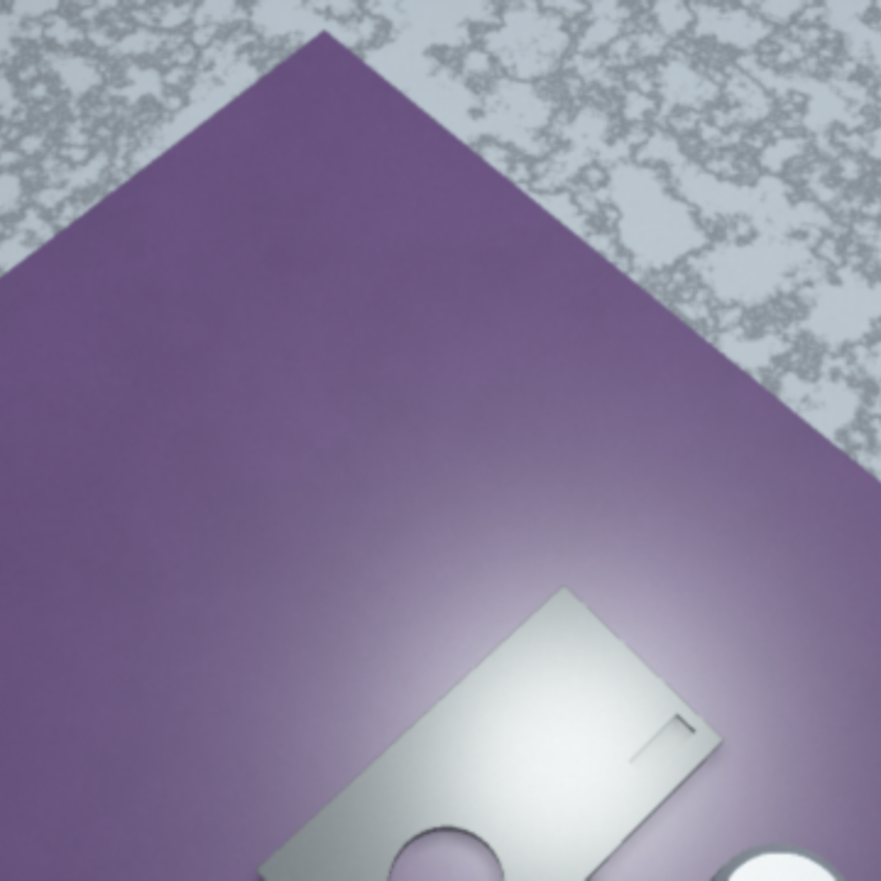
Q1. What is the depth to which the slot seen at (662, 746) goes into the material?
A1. 0.5 cm

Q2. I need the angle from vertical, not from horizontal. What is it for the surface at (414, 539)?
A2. 90 degrees

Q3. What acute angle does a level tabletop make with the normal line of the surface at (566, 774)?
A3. 90 degrees

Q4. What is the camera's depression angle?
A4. 65 degrees

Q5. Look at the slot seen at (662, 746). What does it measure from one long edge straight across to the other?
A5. 1.1 cm

